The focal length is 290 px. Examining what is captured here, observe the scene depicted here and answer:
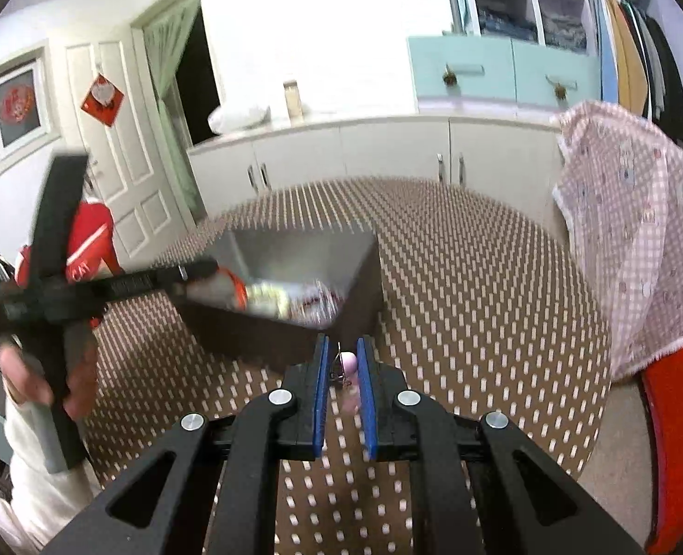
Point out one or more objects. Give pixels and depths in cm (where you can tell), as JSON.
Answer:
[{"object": "pink bead", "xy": [350, 362]}, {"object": "tin", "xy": [295, 275], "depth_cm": 25.7}]

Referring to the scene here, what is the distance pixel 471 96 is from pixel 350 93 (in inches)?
25.42

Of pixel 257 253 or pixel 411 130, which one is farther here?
pixel 411 130

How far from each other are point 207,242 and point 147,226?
1827mm

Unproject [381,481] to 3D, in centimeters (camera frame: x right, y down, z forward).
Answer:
(2.1, 11.0, 12.5)

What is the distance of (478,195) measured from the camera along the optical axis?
1.234 feet

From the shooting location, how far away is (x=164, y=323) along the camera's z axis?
0.255 m

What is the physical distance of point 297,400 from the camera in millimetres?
75

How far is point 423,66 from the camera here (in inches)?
29.22

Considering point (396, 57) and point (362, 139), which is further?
point (396, 57)

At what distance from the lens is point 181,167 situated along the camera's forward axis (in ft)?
6.529

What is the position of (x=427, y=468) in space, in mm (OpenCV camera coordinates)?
(18, 39, 47)

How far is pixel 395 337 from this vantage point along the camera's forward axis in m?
0.205

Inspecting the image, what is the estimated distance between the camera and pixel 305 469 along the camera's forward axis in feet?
0.448

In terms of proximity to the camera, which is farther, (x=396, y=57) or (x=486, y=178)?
(x=396, y=57)

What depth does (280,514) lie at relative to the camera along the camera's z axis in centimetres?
11.4

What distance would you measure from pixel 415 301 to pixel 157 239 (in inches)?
85.64

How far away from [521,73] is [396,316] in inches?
39.47
